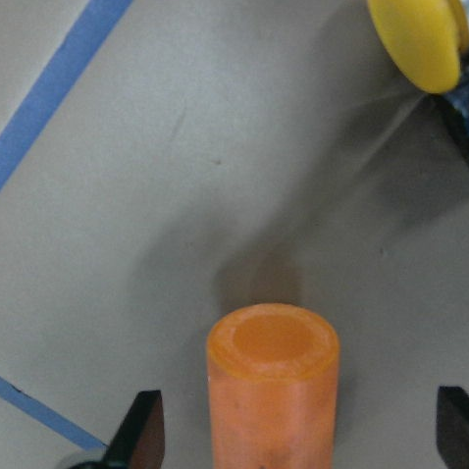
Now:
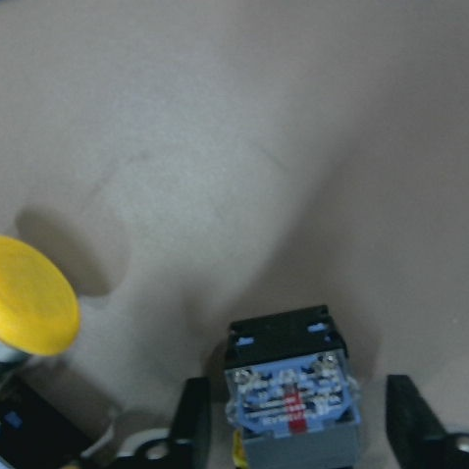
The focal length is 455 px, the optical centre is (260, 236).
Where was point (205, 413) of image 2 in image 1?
on the gripper
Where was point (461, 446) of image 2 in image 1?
on the gripper
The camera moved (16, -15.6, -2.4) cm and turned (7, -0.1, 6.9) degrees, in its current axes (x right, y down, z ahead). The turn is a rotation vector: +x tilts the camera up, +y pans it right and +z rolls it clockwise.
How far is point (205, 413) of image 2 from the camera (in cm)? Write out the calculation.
Match in image 1: it moves with the camera, so can't triangulate
Depth by eye ≈ 14.2 cm
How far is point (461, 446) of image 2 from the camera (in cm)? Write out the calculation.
Match in image 1: it moves with the camera, so can't triangulate
Depth by eye ≈ 10.7 cm
